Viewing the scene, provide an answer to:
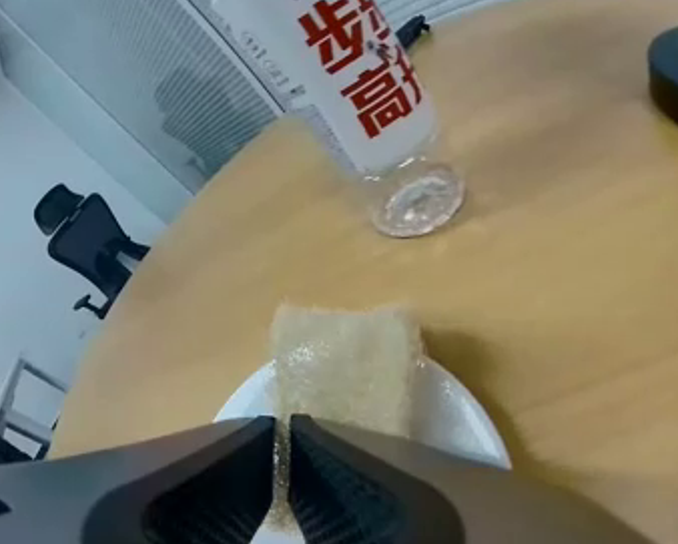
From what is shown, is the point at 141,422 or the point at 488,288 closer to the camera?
the point at 488,288

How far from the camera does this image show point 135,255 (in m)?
1.757

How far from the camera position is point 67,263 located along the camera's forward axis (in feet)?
4.414

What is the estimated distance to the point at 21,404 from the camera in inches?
67.73

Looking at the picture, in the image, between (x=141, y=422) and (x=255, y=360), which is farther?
(x=141, y=422)

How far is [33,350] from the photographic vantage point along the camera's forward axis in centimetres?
194.2

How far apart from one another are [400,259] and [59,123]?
315.7 cm

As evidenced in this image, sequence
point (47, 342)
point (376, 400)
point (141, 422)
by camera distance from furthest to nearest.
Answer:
1. point (47, 342)
2. point (141, 422)
3. point (376, 400)

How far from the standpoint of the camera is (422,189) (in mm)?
172

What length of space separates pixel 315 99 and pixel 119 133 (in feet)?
6.837

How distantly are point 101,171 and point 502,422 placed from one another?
3267 mm

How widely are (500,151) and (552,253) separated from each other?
0.305 ft

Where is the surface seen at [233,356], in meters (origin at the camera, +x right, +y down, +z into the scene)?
(-0.076, 0.062, 0.208)

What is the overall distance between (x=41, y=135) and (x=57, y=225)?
59.83 inches

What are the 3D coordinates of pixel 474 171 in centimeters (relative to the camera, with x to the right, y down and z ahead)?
(9.1, -6.5, 19.2)

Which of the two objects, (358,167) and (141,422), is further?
(141,422)

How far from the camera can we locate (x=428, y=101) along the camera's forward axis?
5.37 inches

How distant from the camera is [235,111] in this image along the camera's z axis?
3.273ft

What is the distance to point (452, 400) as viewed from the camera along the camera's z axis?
0.362ft

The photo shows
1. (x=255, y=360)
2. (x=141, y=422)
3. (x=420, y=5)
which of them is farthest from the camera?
(x=420, y=5)

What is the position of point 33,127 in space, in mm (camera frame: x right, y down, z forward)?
(-2723, -1345, 1756)

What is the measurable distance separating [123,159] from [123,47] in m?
1.195

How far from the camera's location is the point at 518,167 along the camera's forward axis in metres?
0.174
